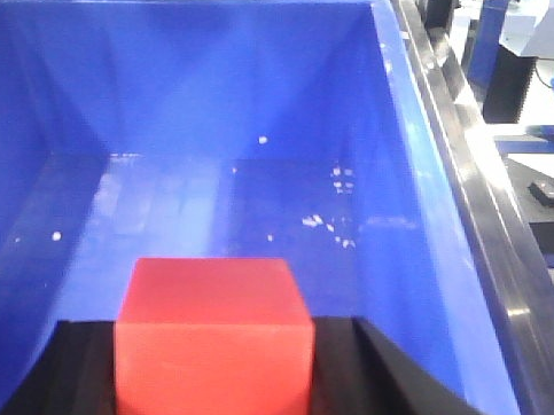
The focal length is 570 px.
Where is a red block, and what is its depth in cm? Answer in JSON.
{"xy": [213, 373], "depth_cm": 10.3}
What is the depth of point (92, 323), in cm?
11.1
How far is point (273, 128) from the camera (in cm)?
56.9
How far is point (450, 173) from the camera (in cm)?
57.1
